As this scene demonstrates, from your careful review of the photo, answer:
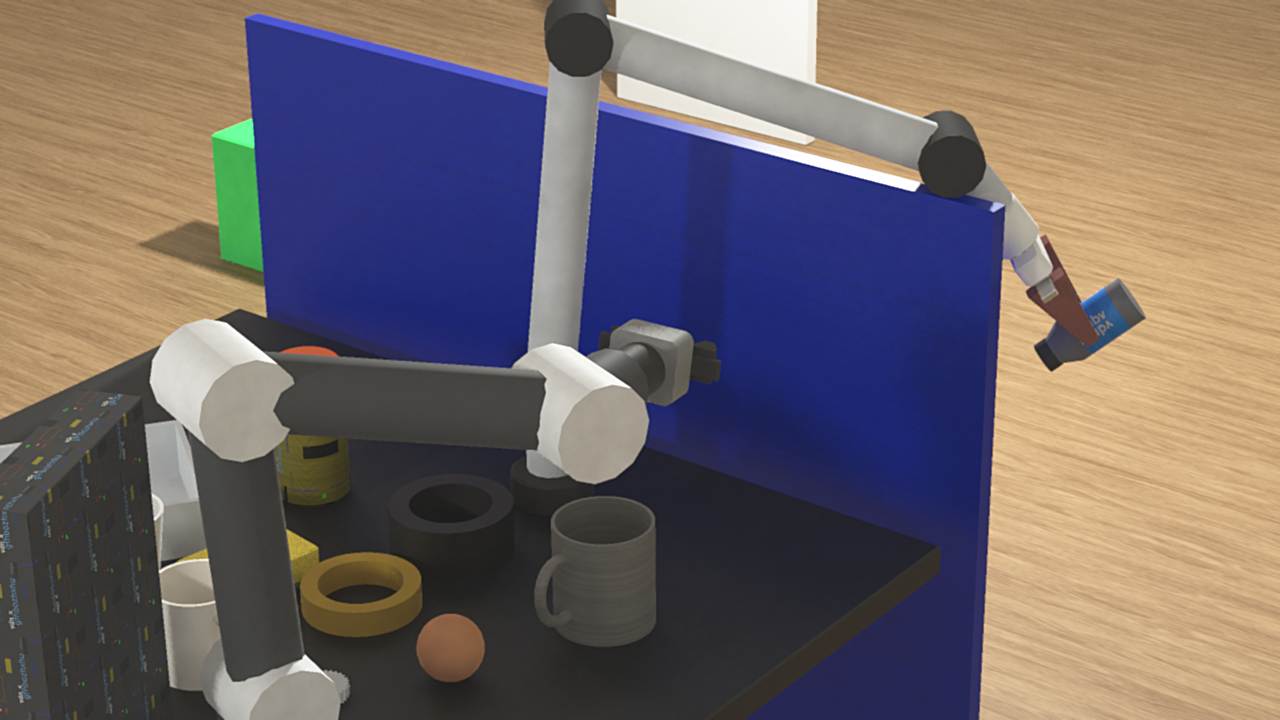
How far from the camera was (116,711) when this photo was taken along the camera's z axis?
2.141 m

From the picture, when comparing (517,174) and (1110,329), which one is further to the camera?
(517,174)

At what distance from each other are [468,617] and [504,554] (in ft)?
0.321

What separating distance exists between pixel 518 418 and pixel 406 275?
2.998 ft

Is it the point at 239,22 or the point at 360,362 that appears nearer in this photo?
the point at 360,362

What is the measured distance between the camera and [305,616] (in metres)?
2.401

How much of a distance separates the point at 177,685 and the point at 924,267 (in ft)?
2.475

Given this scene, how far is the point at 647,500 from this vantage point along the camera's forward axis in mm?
2596

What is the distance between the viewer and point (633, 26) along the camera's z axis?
2398mm

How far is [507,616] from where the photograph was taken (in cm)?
240.5

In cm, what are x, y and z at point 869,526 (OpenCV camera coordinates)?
(21.2, 15.4, 254.6)

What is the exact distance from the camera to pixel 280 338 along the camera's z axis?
2934 millimetres

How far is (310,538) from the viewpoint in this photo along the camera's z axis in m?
2.536

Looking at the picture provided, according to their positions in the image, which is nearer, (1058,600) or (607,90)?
(1058,600)

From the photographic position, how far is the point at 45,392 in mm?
4557

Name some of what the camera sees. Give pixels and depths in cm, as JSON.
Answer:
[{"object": "ball", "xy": [450, 648], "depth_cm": 227.6}]

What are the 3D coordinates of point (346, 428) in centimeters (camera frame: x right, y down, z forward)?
(-21.3, 5.0, 199.6)

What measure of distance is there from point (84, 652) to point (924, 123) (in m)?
0.872
